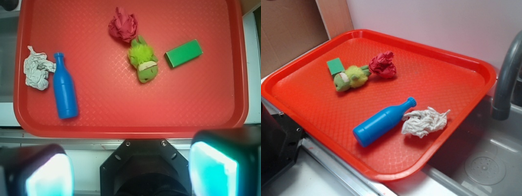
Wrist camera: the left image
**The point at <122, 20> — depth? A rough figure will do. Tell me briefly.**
The depth of the point at <122, 20> is 243 mm.

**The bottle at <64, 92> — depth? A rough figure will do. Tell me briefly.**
The depth of the bottle at <64, 92> is 259 mm.

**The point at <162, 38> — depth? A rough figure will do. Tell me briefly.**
The depth of the point at <162, 38> is 293 mm.

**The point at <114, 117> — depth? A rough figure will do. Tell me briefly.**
The depth of the point at <114, 117> is 287 mm.

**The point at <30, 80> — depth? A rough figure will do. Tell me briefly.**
The depth of the point at <30, 80> is 268 mm.

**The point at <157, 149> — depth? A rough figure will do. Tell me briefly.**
The depth of the point at <157, 149> is 263 mm.

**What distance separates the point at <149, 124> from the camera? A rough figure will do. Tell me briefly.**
The point at <149, 124> appears at a camera distance of 287 mm.

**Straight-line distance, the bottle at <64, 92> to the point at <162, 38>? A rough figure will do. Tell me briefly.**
From the bottle at <64, 92> to the point at <162, 38> it is 195 mm.

